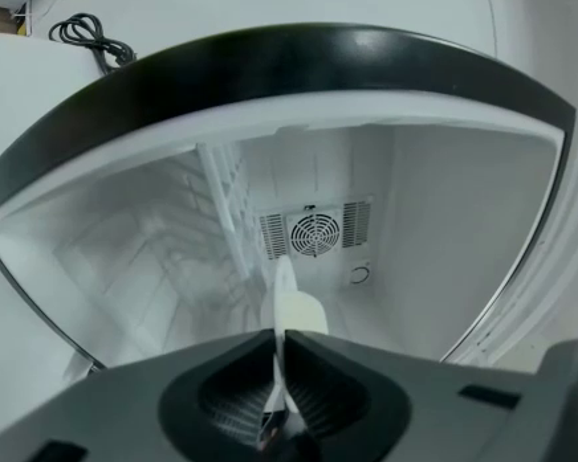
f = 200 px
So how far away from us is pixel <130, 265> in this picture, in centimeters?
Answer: 20.7 cm
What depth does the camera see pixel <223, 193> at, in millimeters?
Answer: 105 mm
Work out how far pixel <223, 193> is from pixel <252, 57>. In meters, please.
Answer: 0.071 m
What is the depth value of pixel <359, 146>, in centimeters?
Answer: 26.1 cm
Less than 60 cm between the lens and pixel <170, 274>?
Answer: Yes
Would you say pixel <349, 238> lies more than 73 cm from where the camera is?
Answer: No
